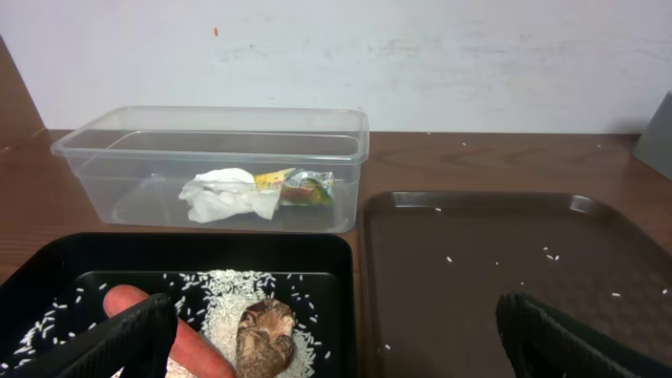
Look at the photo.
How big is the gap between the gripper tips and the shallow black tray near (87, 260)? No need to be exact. about 32 cm
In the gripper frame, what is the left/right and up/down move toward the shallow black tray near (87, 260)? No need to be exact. 24 cm to the left; 13 cm down
